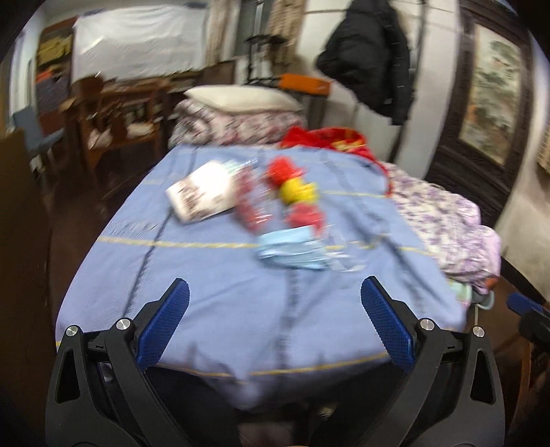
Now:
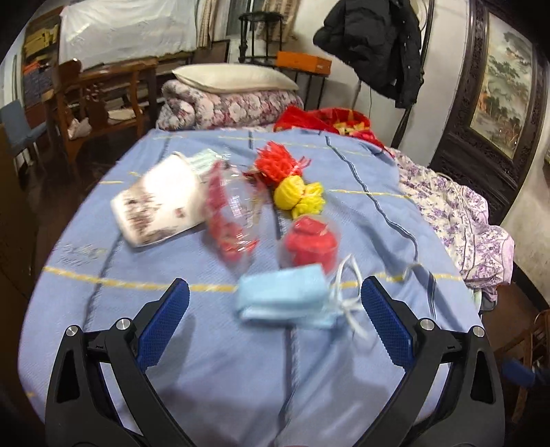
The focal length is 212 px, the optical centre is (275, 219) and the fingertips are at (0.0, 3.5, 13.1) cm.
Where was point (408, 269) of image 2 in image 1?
[377, 240]
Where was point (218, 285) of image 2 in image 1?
[243, 244]
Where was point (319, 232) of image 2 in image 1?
[312, 211]
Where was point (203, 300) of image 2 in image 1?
[232, 253]
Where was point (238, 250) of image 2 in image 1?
[257, 223]
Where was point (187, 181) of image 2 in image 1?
[222, 179]
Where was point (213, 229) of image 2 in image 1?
[240, 211]
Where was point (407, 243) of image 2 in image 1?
[379, 224]
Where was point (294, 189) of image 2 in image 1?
[295, 186]
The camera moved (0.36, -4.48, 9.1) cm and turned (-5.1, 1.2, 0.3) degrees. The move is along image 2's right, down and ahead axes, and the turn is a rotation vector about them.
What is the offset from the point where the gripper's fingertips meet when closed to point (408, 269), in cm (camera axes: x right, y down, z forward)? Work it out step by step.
Same point in image 1: (377, 240)
Lens distortion: too large to triangulate
Depth: about 16.9 cm
Right of the camera: about 12.7 cm
Down from the camera: about 4.7 cm
From the fingertips = (right, down, depth) - fingertips = (12.7, 4.7, 16.9) - (0.0, 3.5, 13.1) = (12.7, 1.2, 3.8) cm
Is that point where the fingertips would close? no
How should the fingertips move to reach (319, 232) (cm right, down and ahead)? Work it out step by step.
Same point in image 1: (312, 211)
Lens distortion: small
With the camera's turn undone = (312, 211) rotated by (5.1, -1.2, -0.3) degrees = (308, 192)
Shift in y = 192 - 232 = -40 px
Pixels from centre = 192 - 219 = -27 px
Depth = (focal length * move down - pixels from centre * move ahead) / shift = (212 * (-4.48) - (-27) * 9.1) / (-40) = (-949.76 - (-245.7)) / (-40) = -704.06 / (-40) = 17.6 cm
Right of the camera = (x - centre x) * depth / focal length = (319 - 275) * 17.6 / 212 = 3.7 cm
Down from the camera = (y - centre y) * depth / focal length = (232 - 219) * 17.6 / 212 = 1.1 cm
From the fingertips = (right, down, depth) - fingertips = (3.7, 1.1, 17.6) - (0.0, 3.5, 13.1) = (3.7, -2.4, 4.5) cm
Is that point where the fingertips would close? no
